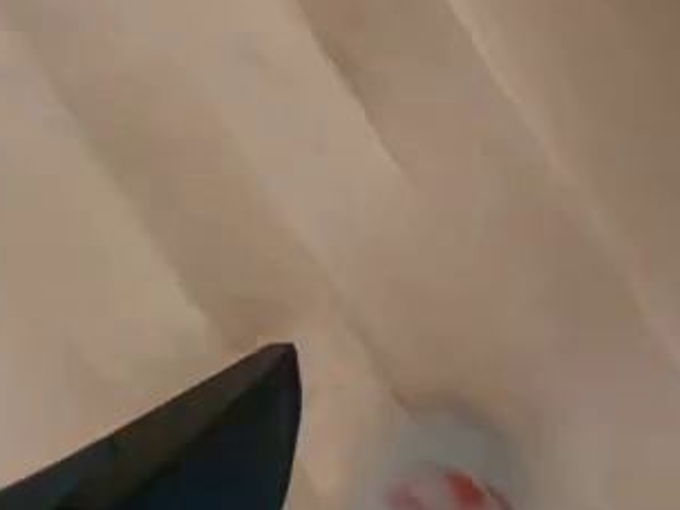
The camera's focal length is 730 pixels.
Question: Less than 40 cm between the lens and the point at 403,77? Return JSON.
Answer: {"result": true}

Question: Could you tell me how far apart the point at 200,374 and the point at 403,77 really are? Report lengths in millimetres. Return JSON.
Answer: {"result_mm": 135}

